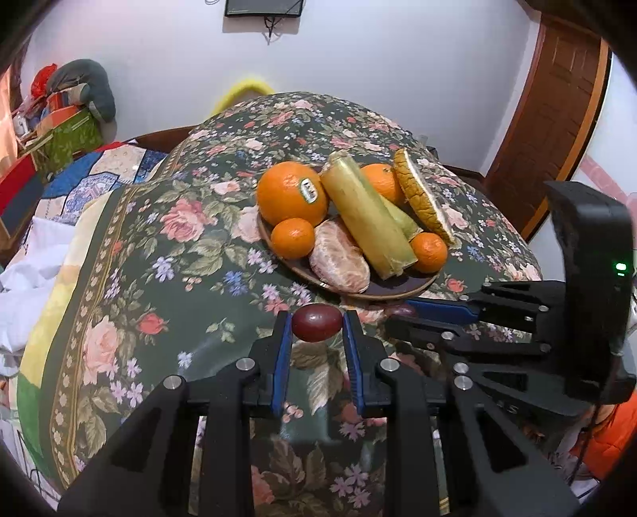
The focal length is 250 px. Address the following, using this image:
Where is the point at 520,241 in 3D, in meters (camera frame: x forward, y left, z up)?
(0.343, -0.376, 0.029)

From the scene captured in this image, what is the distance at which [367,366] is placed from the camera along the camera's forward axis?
0.259 ft

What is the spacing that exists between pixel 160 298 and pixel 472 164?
252.5 centimetres

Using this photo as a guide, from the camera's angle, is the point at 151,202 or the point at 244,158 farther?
the point at 244,158

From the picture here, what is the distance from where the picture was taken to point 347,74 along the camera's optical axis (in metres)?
1.17

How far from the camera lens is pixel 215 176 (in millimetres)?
283

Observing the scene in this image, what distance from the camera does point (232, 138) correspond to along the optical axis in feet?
1.51

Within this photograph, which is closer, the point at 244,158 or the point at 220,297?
the point at 220,297

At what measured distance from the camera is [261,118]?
50.2 cm

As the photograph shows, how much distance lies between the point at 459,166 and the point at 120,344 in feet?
8.02

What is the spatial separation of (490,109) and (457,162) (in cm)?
62.2

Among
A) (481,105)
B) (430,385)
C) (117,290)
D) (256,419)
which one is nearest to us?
(430,385)

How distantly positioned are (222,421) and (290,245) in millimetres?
135

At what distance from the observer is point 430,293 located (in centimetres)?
20.3

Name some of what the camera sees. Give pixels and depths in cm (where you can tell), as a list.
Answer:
- brown plate (398, 290): 19.4 cm
- dark floral cloth (167, 255): 18.1 cm
- wooden door (557, 111)
- dark red jujube (317, 322): 11.4 cm

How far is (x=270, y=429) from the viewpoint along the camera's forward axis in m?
0.11

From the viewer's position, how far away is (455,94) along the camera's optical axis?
4.314 ft

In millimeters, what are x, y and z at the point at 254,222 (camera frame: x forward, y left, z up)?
(228, 61, 33)
